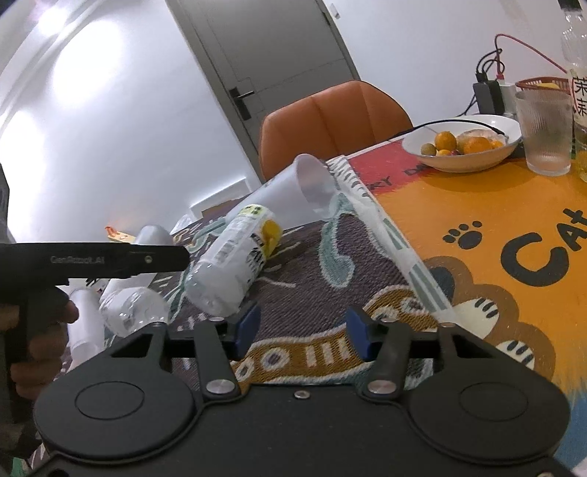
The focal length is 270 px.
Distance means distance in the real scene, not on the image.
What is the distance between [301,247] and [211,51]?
1.698 meters

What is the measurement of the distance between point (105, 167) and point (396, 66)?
77.99 inches

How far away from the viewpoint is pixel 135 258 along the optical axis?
5.83 inches

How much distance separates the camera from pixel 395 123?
718 mm

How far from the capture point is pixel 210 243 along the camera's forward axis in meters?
0.476

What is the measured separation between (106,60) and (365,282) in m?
2.195

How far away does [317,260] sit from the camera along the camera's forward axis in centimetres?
28.1

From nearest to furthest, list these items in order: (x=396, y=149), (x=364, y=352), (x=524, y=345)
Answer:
1. (x=364, y=352)
2. (x=524, y=345)
3. (x=396, y=149)

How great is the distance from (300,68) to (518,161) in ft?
5.143

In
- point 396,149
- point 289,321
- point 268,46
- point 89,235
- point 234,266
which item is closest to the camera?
point 289,321

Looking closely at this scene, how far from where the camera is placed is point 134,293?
0.936 feet

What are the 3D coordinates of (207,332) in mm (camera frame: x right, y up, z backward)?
(-29, -32, -87)

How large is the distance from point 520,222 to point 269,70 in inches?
66.59

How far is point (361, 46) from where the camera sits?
1217mm

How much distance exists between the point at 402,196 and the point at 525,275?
0.205 m

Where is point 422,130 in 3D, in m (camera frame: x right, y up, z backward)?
(0.225, 0.191, -0.419)

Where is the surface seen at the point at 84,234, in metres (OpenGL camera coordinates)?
(-1.776, 0.045, -1.848)

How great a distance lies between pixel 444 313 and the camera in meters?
0.168

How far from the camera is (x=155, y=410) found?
0.044 meters

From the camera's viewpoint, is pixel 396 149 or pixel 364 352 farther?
pixel 396 149

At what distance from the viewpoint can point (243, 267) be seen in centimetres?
27.1

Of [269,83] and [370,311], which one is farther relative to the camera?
[269,83]
